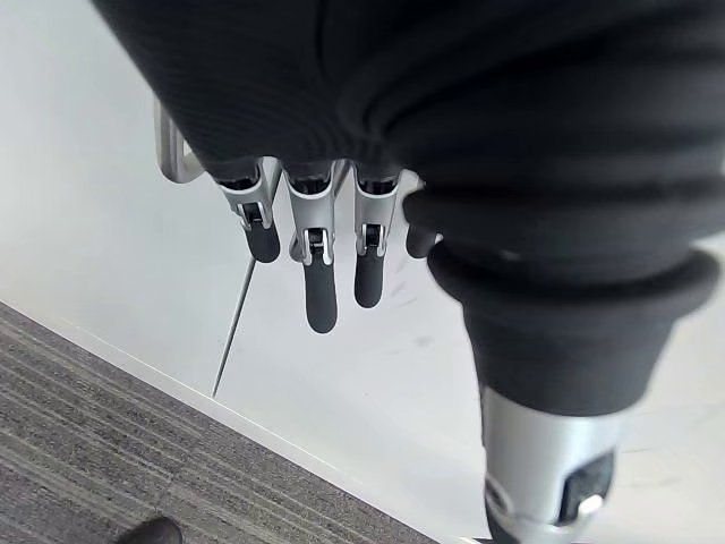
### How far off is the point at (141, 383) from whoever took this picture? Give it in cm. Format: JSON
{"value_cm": 51.0}

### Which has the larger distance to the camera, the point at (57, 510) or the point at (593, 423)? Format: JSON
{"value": "point at (57, 510)"}

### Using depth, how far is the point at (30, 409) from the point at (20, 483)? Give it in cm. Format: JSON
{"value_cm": 8.9}

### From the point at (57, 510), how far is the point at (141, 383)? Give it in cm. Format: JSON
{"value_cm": 17.0}

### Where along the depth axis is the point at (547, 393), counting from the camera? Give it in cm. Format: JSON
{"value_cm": 6.3}

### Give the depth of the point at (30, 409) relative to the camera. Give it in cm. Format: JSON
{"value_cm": 44.5}

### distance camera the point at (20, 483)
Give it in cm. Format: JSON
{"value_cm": 41.1}

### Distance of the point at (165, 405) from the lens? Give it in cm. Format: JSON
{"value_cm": 51.3}

